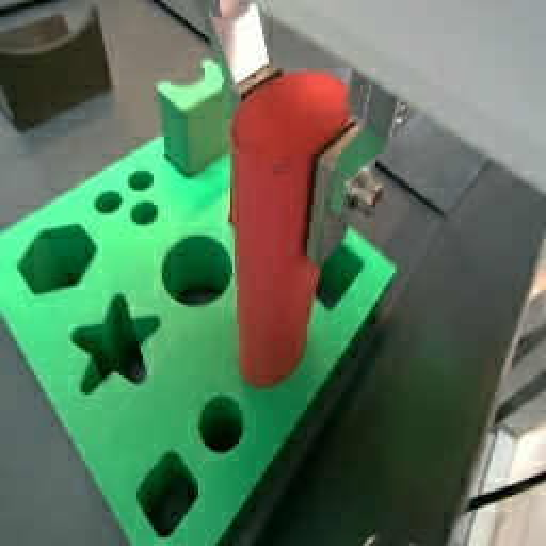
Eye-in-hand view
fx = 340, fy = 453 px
<question>From where this photo was taken, how far away is the spot at pixel (487, 186)?
A) 31.4 cm B) 66.6 cm C) 14.8 cm D) 141.5 cm</question>
<answer>A) 31.4 cm</answer>
<question>closer to camera: the spot at pixel (118, 212) or the spot at pixel (47, 50)?
A) the spot at pixel (47, 50) B) the spot at pixel (118, 212)</question>
<answer>B) the spot at pixel (118, 212)</answer>
<question>What distance separates the spot at pixel (365, 312) from the camera?
A) 25.0 cm B) 37.4 cm</question>
<answer>A) 25.0 cm</answer>
<question>How far does the spot at pixel (493, 410) lie from the point of view of this shot?
A) 3.0 cm B) 6.0 cm C) 12.0 cm</question>
<answer>C) 12.0 cm</answer>
<question>Guess how far the spot at pixel (190, 436) is from the lens.
A) 19.5 cm B) 7.3 cm C) 11.9 cm</question>
<answer>A) 19.5 cm</answer>
<question>How much distance separates the camera from the spot at pixel (122, 152)?
A) 38.3 cm B) 77.8 cm</question>
<answer>A) 38.3 cm</answer>
<question>Can you measure the spot at pixel (190, 436) to the spot at pixel (365, 312)?
A) 28.7 cm B) 14.0 cm</question>
<answer>B) 14.0 cm</answer>
